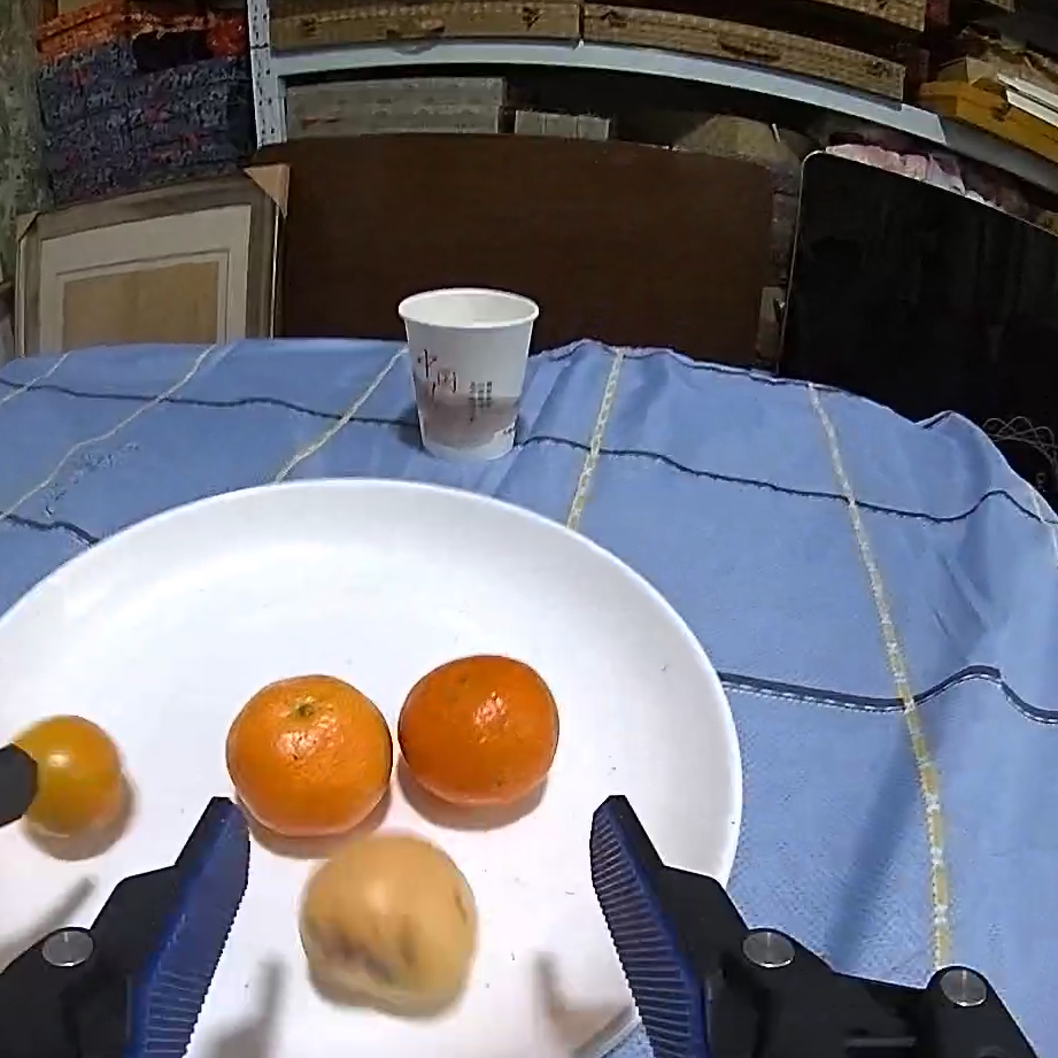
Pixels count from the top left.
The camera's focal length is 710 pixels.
### Is it the paper cup at (468,372) or the white plate at (213,584) that's farther from the camera?
paper cup

### Let's figure out how wide the paper cup at (468,372) is. (in mm) Roughly is fine.
62

### Distance from the paper cup at (468,372) to the small yellow-orange fruit at (69,773)? (in mm) Roughly is fine.
266

### Tell me how far into the scene the small yellow-orange fruit at (69,773) sits, measured from the camera. (in mm) Roughly is fine.
179

